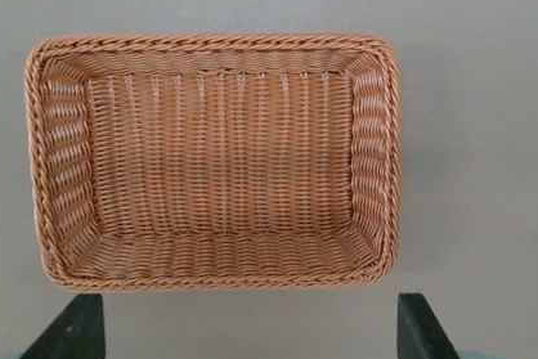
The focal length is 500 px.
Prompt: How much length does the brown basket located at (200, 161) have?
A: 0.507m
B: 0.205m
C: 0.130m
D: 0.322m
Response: D

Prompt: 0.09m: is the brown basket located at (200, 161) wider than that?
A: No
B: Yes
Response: B

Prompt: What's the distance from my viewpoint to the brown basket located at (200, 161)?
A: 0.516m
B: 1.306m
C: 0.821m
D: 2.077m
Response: A

